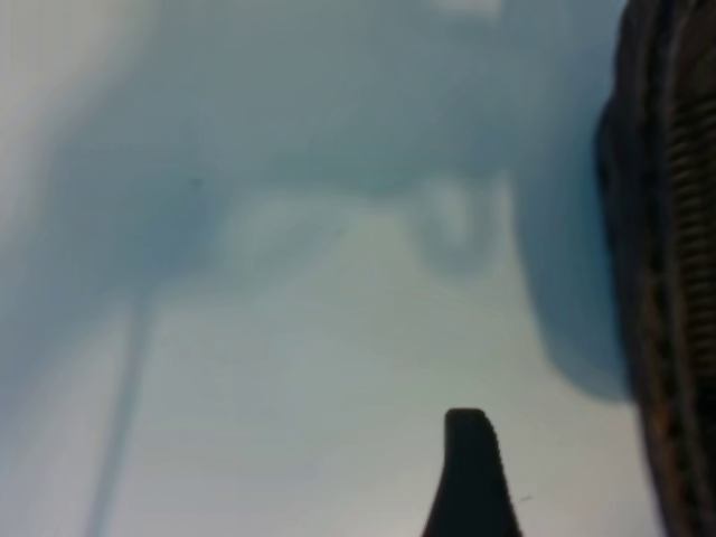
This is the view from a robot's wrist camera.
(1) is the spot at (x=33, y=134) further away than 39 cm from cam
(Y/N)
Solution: N
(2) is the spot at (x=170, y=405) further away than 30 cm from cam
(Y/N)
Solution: N
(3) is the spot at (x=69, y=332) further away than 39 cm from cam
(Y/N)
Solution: N
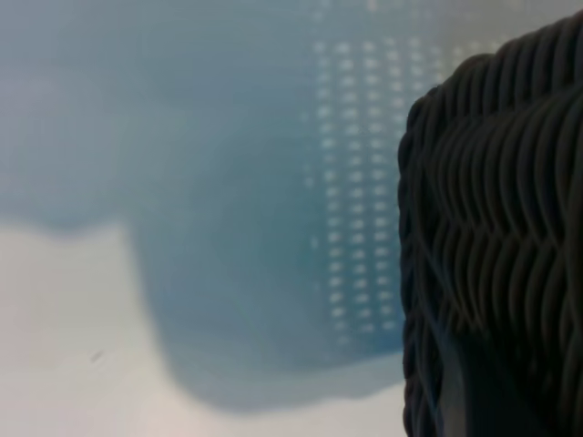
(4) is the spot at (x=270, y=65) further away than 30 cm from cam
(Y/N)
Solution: N
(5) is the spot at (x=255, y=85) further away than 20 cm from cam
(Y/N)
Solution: N
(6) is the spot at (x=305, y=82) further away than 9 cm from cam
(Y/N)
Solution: Y
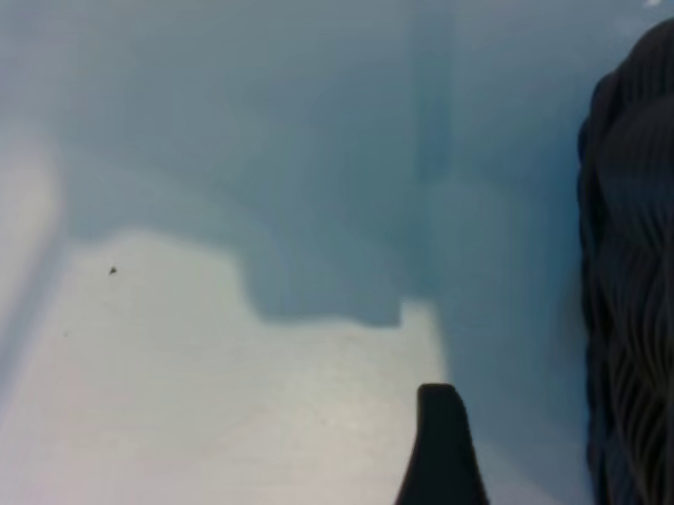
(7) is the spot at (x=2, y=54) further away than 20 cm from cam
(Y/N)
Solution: N
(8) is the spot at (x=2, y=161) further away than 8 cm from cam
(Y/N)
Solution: Y
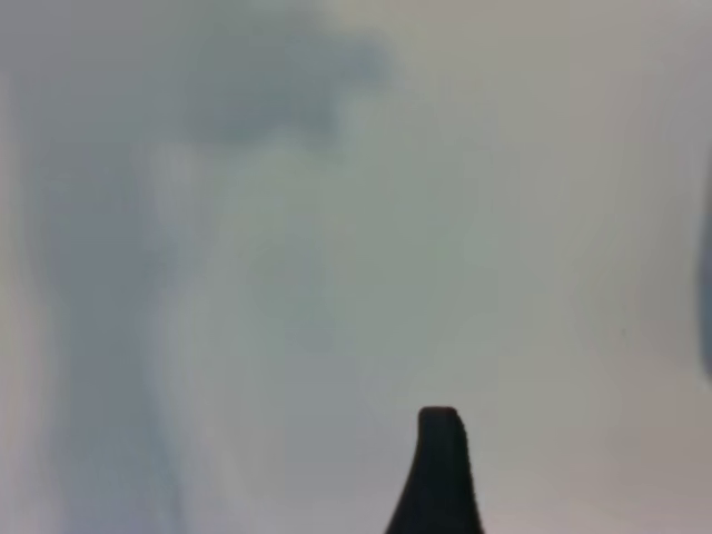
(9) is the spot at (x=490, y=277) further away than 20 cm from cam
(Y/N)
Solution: Y
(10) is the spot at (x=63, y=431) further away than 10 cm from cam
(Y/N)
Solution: Y
